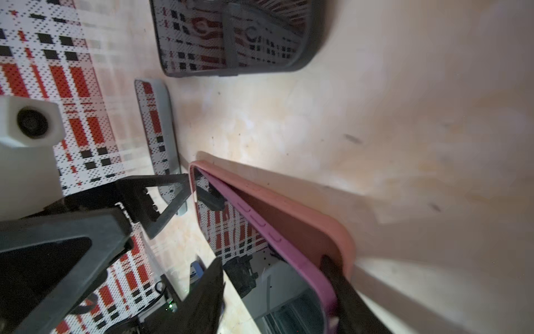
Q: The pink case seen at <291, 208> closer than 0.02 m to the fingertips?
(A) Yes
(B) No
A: B
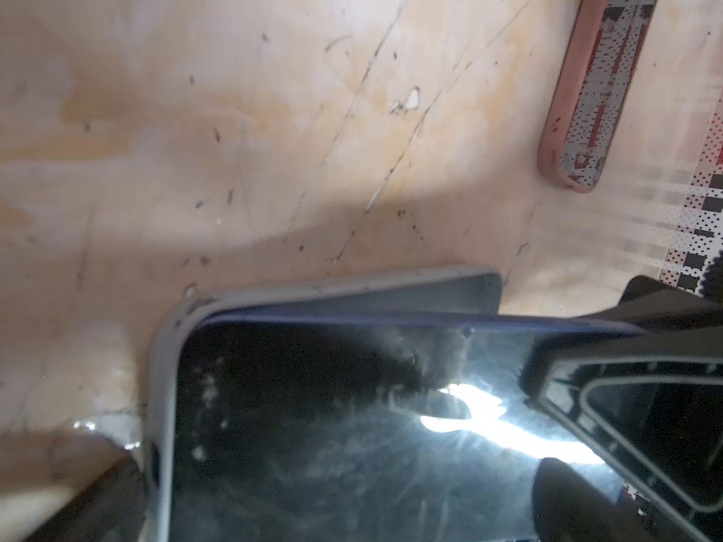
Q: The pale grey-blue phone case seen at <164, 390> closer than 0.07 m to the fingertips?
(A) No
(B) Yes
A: B
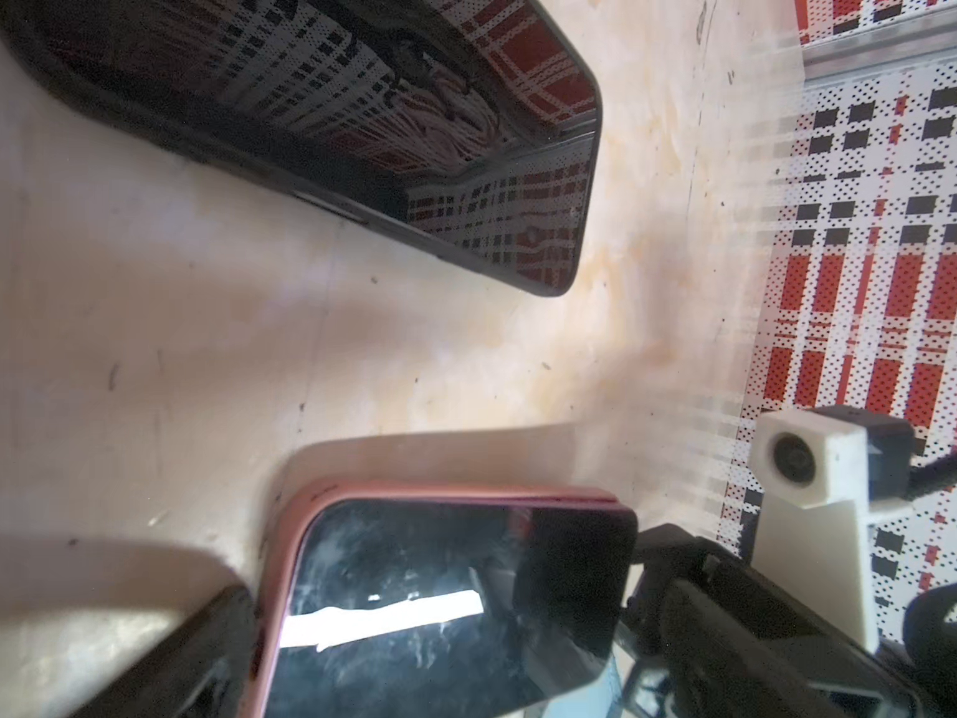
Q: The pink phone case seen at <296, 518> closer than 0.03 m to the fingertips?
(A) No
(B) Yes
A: A
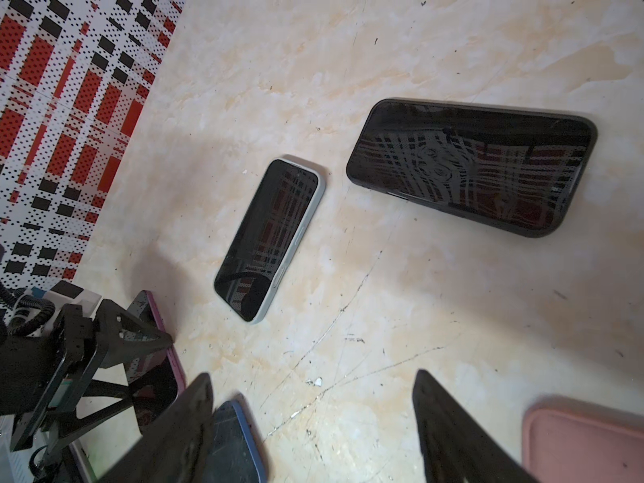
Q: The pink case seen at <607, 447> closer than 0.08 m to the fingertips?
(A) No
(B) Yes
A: A
